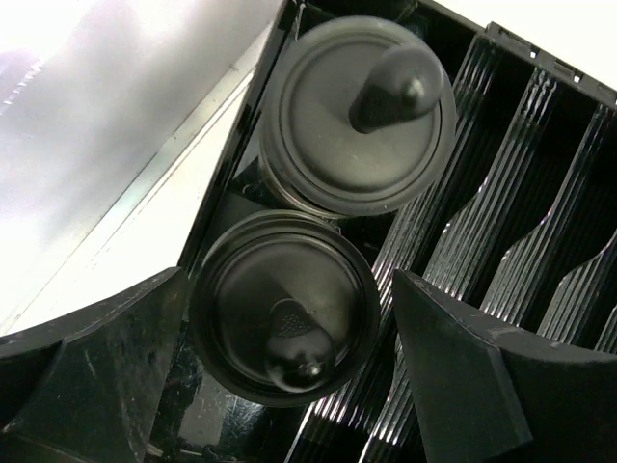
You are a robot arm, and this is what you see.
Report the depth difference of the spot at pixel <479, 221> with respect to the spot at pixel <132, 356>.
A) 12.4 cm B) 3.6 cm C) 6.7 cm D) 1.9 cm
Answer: A) 12.4 cm
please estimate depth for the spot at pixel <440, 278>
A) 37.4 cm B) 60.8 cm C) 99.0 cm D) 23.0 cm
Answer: D) 23.0 cm
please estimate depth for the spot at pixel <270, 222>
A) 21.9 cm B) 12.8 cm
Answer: B) 12.8 cm
